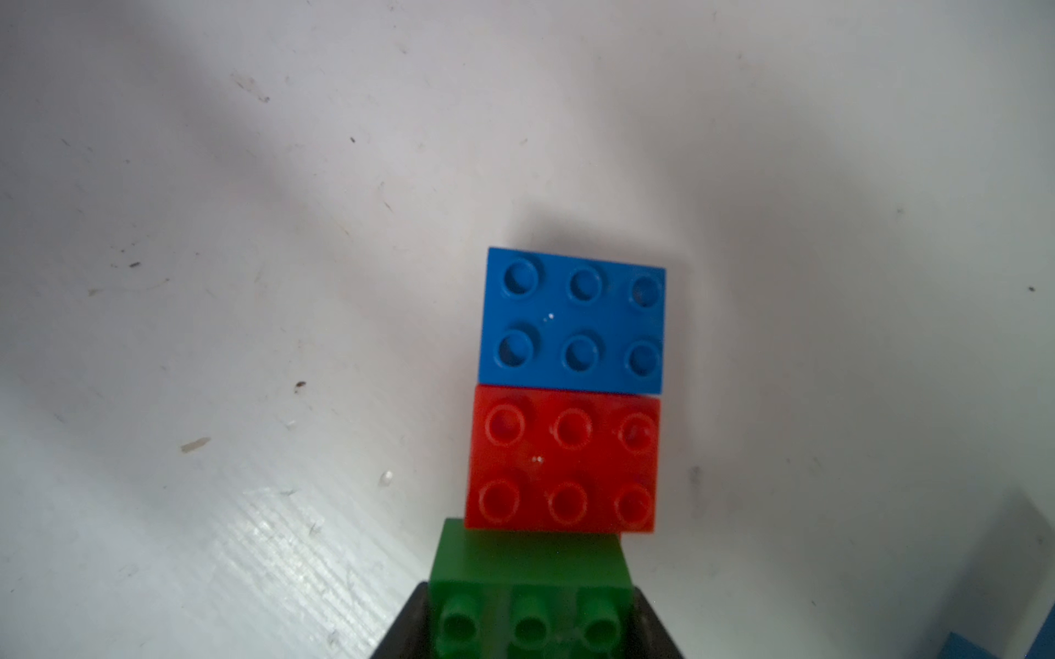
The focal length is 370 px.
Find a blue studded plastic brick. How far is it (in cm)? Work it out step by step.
Location: (573, 314)
Edges: (483, 315), (663, 329)
Size in the image = sqrt((663 - 483)**2 + (329 - 315)**2) = 181 px
Physical size ~ 4.1 cm
Depth = focal length * physical size / size in the image = 370 * 4.1 / 181 = 8.4 cm
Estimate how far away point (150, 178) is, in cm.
9.9
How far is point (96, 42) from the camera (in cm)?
9.5
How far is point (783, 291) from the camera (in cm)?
13.3
